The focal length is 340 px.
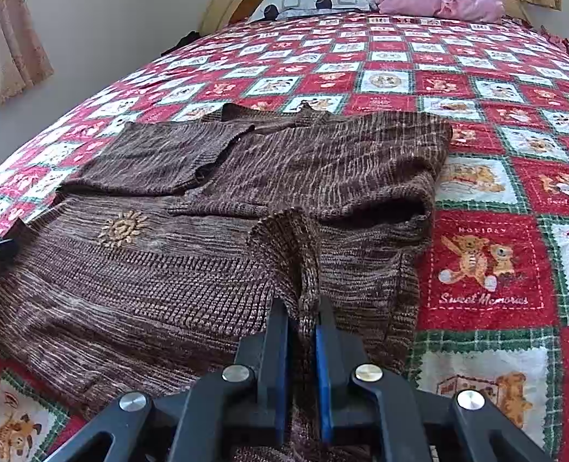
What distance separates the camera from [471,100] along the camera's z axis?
0.40 metres

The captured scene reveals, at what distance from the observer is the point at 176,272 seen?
22.5 centimetres

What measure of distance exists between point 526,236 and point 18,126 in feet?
6.17

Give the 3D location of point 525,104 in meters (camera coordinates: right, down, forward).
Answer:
(0.362, -0.189, 0.381)

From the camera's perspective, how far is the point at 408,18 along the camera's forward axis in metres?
1.02

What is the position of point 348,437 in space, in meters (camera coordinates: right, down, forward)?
(0.014, 0.045, 0.062)

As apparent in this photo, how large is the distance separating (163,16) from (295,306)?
2.41 meters

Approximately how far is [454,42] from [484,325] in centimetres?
80.0

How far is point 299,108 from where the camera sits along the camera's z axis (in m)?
0.44

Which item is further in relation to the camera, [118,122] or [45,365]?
[118,122]

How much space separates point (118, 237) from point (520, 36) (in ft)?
4.13

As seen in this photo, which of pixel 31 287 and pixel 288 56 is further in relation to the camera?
pixel 288 56

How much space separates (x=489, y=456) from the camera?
44 millimetres

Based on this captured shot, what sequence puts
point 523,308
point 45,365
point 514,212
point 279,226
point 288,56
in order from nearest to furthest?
point 279,226
point 523,308
point 45,365
point 514,212
point 288,56

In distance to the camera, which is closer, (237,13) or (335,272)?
(335,272)

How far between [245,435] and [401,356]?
0.11 m

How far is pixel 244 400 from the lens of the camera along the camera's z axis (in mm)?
70

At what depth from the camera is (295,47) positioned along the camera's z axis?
79.5cm

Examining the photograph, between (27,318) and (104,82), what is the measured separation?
1.97 metres

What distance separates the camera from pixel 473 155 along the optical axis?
10.91 inches

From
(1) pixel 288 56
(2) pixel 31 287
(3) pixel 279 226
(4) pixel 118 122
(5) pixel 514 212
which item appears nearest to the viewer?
(3) pixel 279 226

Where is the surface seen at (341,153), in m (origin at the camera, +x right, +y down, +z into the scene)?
(0.049, -0.067, 0.282)

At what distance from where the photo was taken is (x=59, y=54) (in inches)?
52.42
